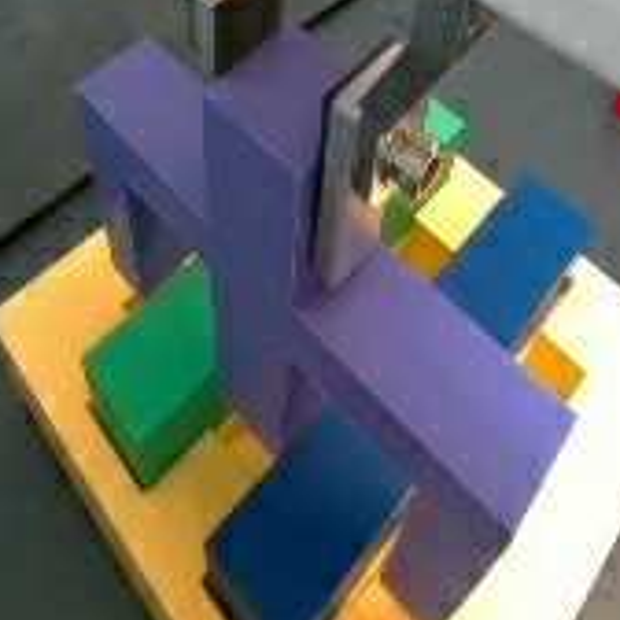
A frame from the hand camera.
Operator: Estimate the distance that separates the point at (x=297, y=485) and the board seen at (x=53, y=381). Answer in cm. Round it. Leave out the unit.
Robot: 11
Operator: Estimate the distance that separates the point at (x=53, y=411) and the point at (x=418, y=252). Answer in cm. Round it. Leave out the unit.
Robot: 19
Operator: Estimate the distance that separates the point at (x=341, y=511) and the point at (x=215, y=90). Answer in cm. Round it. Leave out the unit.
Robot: 11
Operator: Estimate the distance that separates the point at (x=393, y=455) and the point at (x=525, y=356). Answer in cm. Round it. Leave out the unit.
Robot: 16
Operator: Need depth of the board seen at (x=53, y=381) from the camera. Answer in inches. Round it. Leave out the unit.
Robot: 9
